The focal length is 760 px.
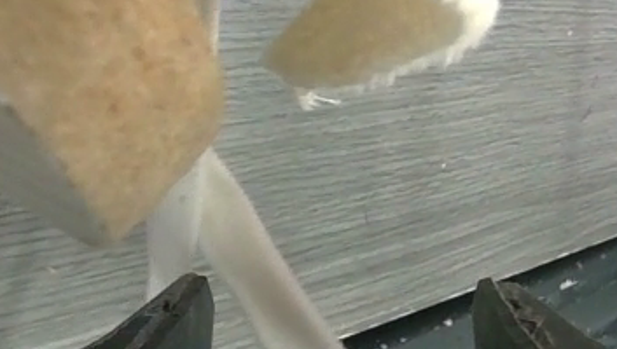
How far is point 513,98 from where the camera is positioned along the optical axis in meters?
0.31

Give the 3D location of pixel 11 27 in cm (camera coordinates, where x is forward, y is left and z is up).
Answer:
(3.8, 1.4, 0.7)

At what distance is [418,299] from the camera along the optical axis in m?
0.30

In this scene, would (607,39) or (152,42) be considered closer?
(152,42)

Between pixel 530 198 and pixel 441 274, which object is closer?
pixel 441 274

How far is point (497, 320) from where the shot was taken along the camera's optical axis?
0.12m

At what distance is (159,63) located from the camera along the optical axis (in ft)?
0.15

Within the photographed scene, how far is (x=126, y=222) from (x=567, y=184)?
326 mm

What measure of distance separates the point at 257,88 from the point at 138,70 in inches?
7.27

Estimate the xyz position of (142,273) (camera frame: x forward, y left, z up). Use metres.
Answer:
(0.216, 0.046, -0.028)

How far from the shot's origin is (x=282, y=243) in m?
0.25

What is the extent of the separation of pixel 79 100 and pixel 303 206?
0.681 ft

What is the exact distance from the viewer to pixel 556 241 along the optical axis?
0.35 metres

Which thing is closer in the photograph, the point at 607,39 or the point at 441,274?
the point at 441,274

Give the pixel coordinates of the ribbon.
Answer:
[264, 287]

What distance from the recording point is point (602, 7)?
0.34 m

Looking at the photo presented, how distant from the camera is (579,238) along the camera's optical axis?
1.205ft

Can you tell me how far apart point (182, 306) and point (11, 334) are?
0.296 ft
